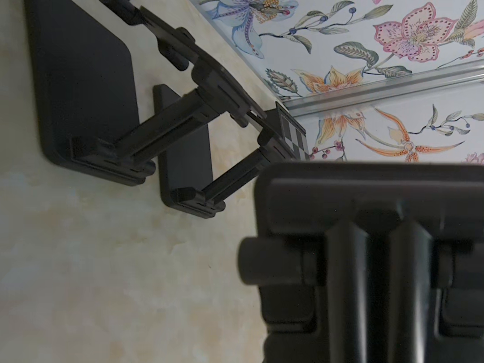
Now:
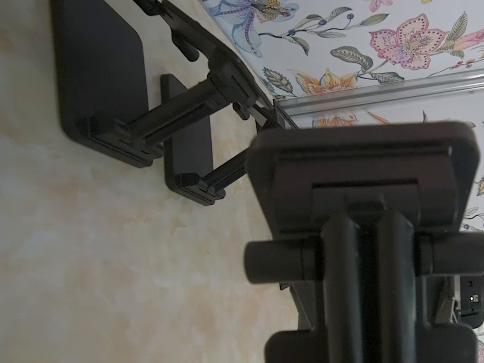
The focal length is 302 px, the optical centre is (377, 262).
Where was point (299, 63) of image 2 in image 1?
[303, 62]
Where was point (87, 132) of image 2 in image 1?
[69, 155]
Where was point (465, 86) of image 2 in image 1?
[477, 76]
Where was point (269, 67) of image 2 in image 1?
[272, 68]
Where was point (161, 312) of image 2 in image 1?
[159, 336]
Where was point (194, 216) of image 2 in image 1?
[193, 231]
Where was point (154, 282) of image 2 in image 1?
[151, 304]
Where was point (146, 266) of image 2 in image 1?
[141, 289]
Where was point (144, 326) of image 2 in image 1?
[140, 352]
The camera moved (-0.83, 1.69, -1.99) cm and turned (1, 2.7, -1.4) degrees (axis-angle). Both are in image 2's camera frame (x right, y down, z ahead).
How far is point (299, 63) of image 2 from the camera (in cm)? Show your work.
Match in image 1: (303, 62)
Lens distortion: small, but non-square pixels can throw off triangulation
Depth by eye ~ 61.2 cm
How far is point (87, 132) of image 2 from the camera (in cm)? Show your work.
Match in image 1: (69, 155)
Lens distortion: small, but non-square pixels can throw off triangulation
Depth by eye ~ 20.9 cm
